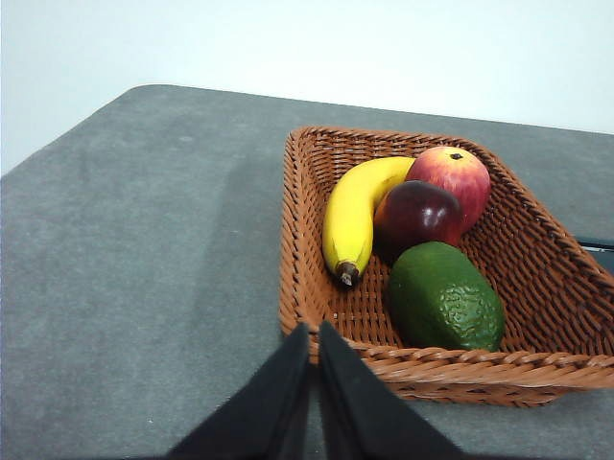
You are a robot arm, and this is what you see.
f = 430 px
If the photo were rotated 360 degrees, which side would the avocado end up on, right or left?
right
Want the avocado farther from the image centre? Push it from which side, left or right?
left
